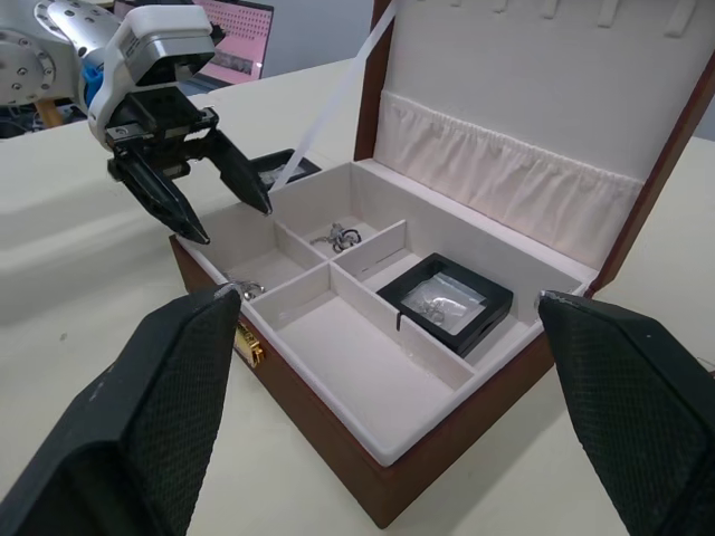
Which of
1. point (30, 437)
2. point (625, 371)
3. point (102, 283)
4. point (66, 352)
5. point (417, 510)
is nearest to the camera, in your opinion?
point (625, 371)

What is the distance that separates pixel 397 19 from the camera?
1.116ft

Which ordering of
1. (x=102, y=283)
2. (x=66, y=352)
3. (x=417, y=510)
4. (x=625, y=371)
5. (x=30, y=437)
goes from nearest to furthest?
1. (x=625, y=371)
2. (x=417, y=510)
3. (x=30, y=437)
4. (x=66, y=352)
5. (x=102, y=283)

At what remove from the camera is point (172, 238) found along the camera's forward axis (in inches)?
11.94

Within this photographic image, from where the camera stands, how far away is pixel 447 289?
31.0cm

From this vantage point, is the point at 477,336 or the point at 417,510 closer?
the point at 417,510

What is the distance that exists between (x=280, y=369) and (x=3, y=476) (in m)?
0.156

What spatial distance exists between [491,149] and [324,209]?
0.147 m

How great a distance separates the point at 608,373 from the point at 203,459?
7.4 cm

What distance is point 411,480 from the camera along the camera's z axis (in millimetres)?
196

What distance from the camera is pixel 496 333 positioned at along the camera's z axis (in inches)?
11.45

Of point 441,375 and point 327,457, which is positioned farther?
point 441,375

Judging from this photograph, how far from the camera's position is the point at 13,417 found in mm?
252

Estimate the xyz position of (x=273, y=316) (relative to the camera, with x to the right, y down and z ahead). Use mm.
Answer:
(-57, 33, 294)

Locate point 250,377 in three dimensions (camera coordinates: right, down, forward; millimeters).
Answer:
(-67, 69, 273)

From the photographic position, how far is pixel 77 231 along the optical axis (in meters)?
0.401

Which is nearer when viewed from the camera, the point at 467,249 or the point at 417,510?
the point at 417,510

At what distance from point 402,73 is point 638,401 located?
0.331 metres

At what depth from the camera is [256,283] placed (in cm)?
33.0

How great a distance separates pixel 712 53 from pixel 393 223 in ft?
0.729

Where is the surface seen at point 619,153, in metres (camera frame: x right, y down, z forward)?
(0.148, -0.065, 0.243)

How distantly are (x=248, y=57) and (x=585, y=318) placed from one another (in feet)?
3.745

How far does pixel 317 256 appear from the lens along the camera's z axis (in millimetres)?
325
